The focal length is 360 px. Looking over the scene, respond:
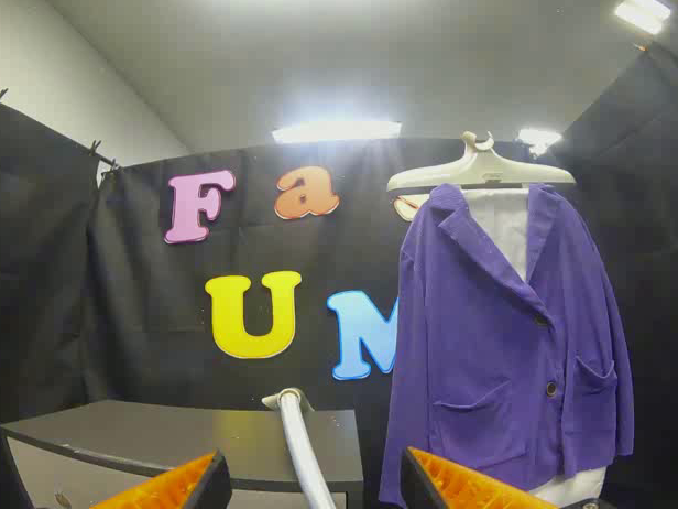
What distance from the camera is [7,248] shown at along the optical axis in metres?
0.73

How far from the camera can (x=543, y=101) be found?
8.689 feet

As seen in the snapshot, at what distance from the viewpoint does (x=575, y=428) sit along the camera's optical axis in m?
0.41

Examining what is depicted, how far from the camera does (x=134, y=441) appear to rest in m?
0.37

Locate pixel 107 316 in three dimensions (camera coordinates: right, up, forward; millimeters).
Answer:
(-749, -208, 980)

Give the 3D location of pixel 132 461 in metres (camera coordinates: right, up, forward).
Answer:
(-0.239, -0.267, 0.300)

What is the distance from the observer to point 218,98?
2.60 metres

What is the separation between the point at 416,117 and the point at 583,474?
132.14 inches

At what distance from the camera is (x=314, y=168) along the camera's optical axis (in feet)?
4.25

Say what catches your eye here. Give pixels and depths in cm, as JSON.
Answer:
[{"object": "smaller strip light", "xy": [336, 130], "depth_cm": 328.6}, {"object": "plain white ceiling", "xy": [368, 57], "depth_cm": 229.5}]

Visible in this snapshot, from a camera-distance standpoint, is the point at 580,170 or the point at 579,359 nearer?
the point at 579,359

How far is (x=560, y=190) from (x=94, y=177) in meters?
1.53

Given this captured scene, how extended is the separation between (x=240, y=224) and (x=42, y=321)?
76.1 centimetres

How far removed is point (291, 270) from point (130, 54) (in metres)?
2.18

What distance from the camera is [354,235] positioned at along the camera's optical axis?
1.15m

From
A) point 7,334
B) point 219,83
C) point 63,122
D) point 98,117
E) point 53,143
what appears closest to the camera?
point 7,334

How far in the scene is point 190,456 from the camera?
33.8cm

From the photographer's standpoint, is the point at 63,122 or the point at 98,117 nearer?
the point at 63,122
